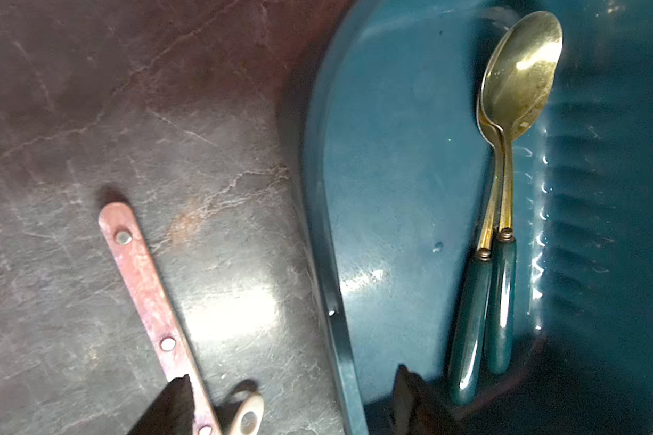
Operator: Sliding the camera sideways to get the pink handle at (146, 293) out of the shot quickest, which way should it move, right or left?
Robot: right
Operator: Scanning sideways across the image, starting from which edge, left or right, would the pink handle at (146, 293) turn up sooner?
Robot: left
